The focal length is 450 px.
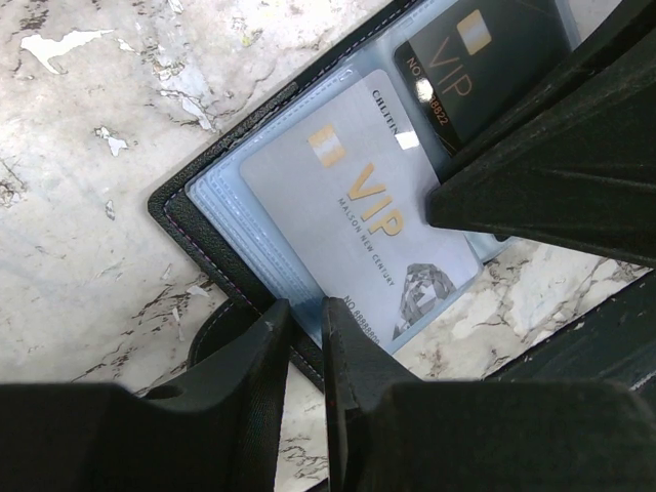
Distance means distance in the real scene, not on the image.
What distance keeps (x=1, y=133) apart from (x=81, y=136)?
0.02m

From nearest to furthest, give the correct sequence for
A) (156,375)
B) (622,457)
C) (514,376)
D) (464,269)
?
(622,457) → (156,375) → (464,269) → (514,376)

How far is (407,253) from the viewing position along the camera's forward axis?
158 mm

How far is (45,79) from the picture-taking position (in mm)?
113

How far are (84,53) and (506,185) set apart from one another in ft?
0.41

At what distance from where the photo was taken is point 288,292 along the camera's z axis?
0.14 metres

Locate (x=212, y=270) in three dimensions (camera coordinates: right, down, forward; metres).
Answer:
(-0.036, 0.008, 0.138)

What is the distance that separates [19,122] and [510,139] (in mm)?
134

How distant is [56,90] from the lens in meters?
0.12

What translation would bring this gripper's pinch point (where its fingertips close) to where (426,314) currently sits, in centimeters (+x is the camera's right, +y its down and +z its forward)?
(4.5, 0.5, 1.9)

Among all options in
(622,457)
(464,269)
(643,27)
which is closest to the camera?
(622,457)

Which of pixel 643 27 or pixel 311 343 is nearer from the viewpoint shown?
pixel 643 27

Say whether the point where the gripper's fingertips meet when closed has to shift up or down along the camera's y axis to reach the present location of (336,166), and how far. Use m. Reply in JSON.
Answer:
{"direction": "up", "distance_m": 0.045}

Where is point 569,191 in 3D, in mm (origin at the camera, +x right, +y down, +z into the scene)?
(71, -16, 131)

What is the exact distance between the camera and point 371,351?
96 millimetres

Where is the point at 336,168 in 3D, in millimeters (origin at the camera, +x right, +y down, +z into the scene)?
(3, -24, 140)

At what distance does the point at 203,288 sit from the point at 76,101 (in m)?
0.06

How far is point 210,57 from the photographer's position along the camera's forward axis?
0.13m

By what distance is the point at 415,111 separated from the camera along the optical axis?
146 millimetres

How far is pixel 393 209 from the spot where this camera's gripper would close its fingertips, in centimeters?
4.4

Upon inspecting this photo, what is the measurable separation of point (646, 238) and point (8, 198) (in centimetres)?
17.8

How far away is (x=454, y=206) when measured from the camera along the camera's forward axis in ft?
0.48

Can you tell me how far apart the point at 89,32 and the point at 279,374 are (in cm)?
10.1

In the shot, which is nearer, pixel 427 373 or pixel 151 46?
pixel 151 46

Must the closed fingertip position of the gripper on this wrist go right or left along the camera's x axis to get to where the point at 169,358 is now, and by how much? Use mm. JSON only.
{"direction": "left", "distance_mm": 44}

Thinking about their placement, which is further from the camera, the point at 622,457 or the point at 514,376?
the point at 514,376

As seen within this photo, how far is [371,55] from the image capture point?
0.14 meters
